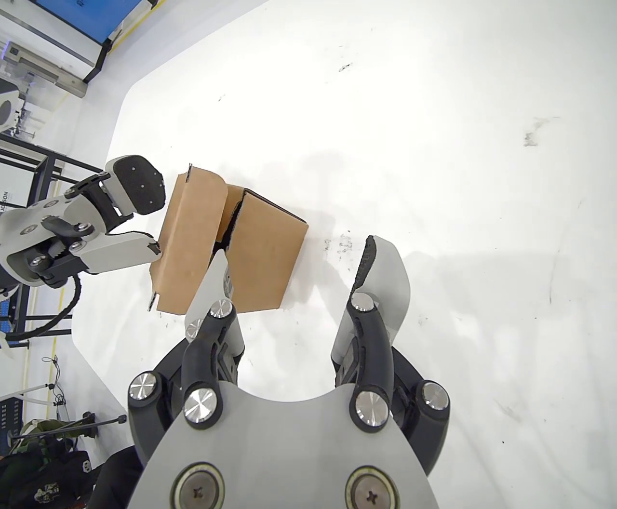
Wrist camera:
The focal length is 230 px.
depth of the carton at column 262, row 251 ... 0.17 metres
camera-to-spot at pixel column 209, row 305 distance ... 0.09 metres
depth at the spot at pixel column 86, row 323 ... 0.43 metres
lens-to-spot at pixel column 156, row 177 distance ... 0.23 metres
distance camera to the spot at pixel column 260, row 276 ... 0.18 metres
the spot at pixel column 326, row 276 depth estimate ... 0.19 metres
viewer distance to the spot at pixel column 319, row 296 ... 0.19 metres
